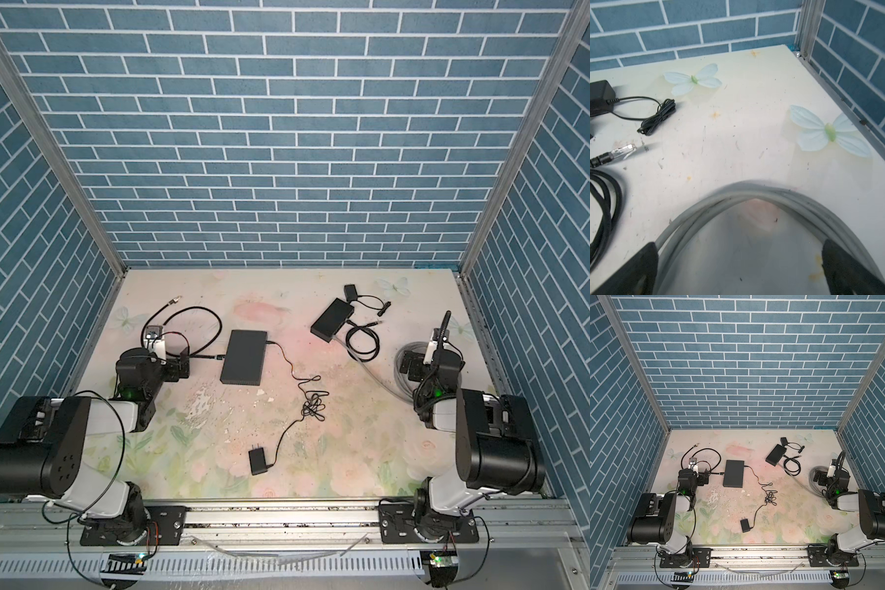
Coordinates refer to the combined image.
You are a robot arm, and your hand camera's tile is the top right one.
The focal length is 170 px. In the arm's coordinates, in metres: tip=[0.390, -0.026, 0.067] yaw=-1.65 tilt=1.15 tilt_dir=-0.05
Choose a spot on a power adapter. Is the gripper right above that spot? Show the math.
Power adapter: at (596, 98)
Where the gripper would land: (739, 264)
Gap right in the picture ≈ -0.205 m
Gap up in the picture ≈ 0.192 m
Picture right, in the arm's axes = (cos(yaw), sin(yaw)) = (cos(-1.65), sin(-1.65)) = (-0.079, -0.997)
Picture up, in the arm's axes = (-sin(yaw), cos(yaw)) = (0.997, -0.079)
Move = gap right · picture right + gap up · picture up = -0.205 · (-0.079, -0.997) + 0.192 · (0.997, -0.079) = (0.208, 0.189) m
Goal = tip + move = (0.390, -0.026) + (0.208, 0.189) = (0.598, 0.163) m
Length of the move = √(0.208² + 0.189²) = 0.281 m
Lined up (within 0.02 m)? 0.281 ≥ 0.02, so no
